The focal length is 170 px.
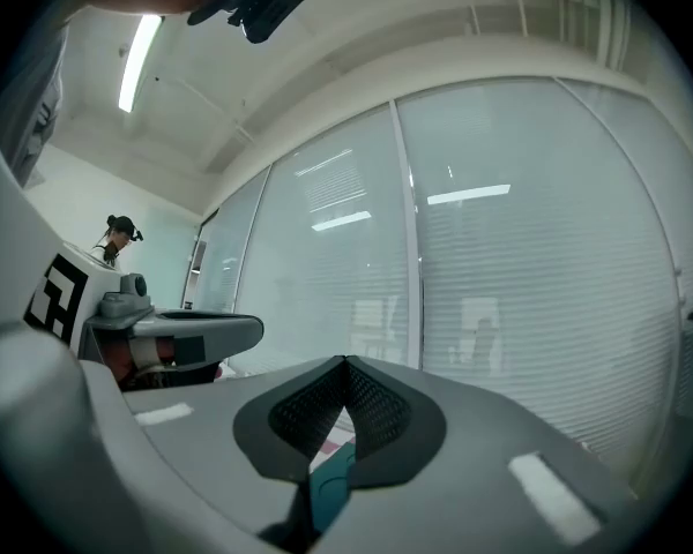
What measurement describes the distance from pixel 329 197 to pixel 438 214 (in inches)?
19.37

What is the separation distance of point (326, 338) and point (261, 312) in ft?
1.402

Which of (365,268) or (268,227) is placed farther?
(268,227)

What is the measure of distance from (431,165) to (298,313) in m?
0.780

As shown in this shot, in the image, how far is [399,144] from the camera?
638 millimetres

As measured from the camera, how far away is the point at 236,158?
2.180 meters

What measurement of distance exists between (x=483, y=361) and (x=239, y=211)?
6.002ft

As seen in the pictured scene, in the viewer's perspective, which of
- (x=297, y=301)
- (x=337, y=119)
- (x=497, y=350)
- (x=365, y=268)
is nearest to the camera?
(x=497, y=350)

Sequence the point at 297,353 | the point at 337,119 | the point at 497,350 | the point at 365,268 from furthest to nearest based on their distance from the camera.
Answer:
1. the point at 337,119
2. the point at 297,353
3. the point at 365,268
4. the point at 497,350

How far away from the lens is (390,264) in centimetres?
54.8

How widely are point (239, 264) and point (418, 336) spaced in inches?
45.35

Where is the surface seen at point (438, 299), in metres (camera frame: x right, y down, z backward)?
(0.257, 0.064, -0.453)

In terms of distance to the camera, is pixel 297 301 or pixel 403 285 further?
pixel 297 301

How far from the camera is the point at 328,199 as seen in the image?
77.7 cm

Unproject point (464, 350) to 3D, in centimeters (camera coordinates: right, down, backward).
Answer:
(30.8, 19.4, -38.5)

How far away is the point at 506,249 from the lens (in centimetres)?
37.4

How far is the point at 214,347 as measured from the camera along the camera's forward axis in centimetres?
10.1

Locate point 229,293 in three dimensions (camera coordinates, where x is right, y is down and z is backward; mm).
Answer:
(-809, 117, -1083)

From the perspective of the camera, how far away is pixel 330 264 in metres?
0.673

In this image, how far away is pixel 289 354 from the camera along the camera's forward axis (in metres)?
0.678

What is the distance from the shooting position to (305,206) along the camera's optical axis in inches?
33.67

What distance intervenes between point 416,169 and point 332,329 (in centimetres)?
68.0

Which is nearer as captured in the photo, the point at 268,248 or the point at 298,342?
the point at 298,342
